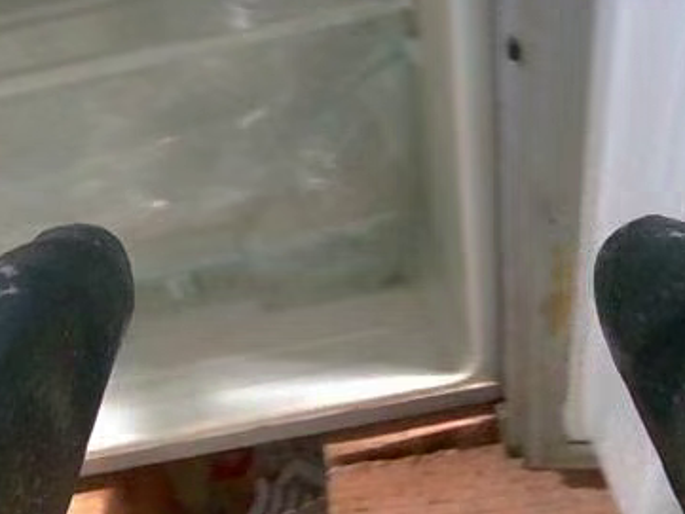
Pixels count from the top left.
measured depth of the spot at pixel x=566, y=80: 10.9 in
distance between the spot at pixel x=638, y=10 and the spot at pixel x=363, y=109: 9.1 in
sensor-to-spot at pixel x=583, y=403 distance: 15.7 in
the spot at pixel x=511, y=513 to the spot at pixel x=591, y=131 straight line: 10.4 in
